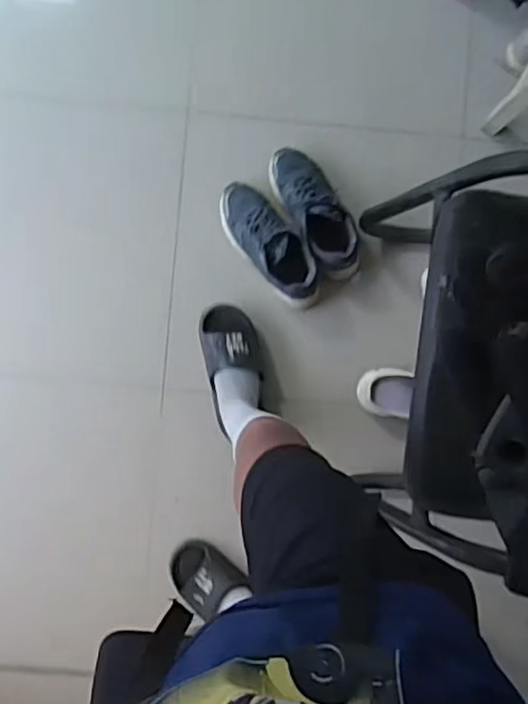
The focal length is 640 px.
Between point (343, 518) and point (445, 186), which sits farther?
point (445, 186)

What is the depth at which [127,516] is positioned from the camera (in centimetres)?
133.4

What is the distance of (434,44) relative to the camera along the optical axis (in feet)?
4.452

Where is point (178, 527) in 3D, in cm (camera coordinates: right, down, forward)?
(-17.8, 36.3, 132.9)

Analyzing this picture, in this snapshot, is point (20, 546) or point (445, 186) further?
point (20, 546)

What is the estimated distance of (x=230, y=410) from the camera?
48.71 inches

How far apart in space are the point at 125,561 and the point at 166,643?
82.3 centimetres

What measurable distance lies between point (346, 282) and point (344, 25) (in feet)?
1.840

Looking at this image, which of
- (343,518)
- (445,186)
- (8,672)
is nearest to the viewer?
(343,518)

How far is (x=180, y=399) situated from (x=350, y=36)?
86.5cm

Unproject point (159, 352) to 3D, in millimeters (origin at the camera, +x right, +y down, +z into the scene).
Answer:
(-222, 1, 1343)

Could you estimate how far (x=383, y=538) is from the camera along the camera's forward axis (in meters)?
0.590

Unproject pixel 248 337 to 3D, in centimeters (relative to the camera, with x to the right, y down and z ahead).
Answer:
(-3.1, -3.0, 129.4)

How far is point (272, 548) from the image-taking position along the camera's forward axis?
2.028 feet

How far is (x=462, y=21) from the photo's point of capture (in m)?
1.342

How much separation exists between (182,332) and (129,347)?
4.55 inches

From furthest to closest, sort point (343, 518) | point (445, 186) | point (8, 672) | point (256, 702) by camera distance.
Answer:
point (8, 672) → point (445, 186) → point (343, 518) → point (256, 702)

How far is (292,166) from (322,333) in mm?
356

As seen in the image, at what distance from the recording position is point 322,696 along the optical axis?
37.3 centimetres

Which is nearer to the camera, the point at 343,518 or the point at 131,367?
the point at 343,518

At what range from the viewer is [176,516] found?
4.376 feet

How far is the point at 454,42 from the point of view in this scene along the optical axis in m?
1.346

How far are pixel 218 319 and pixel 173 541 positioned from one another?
1.535 ft
